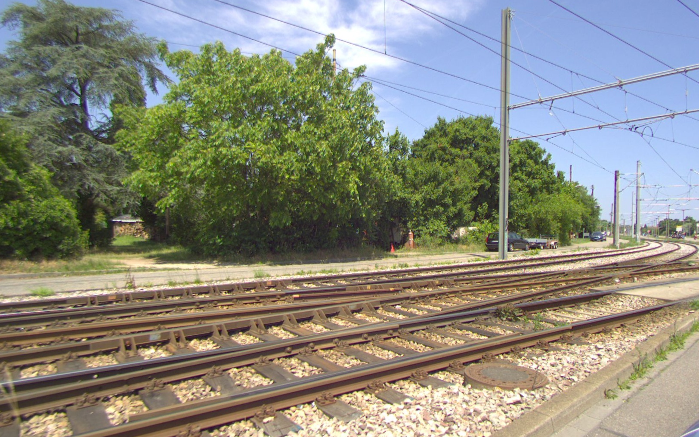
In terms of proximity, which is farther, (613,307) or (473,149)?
(473,149)

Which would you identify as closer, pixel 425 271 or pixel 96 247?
pixel 425 271

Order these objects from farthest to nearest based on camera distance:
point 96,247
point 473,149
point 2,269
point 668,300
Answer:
point 473,149 > point 96,247 > point 2,269 > point 668,300

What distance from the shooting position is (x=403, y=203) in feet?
102

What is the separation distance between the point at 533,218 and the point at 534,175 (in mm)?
4968

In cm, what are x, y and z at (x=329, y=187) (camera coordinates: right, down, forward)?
(-94, -140, 1991)

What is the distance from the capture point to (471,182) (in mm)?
38400

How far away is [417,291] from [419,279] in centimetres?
314

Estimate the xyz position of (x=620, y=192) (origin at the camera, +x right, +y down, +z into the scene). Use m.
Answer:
(26.01, -2.37, 41.05)

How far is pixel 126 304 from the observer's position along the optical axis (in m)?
7.49

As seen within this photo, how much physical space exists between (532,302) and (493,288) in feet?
4.69

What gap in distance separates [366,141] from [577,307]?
44.4 ft

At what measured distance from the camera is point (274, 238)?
1997 cm

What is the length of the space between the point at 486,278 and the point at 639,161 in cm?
5805

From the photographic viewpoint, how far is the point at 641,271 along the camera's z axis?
15.5m

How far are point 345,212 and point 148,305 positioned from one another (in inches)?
557

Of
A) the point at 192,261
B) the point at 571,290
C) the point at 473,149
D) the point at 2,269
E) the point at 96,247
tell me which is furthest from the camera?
the point at 473,149

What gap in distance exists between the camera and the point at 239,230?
19832 millimetres

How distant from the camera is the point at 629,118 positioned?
57.3 ft

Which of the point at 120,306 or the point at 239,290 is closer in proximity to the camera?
the point at 120,306

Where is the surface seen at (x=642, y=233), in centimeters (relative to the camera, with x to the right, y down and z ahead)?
(3965, 195, 5781)

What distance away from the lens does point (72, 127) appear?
24592 millimetres

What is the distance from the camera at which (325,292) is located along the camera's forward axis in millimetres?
9846
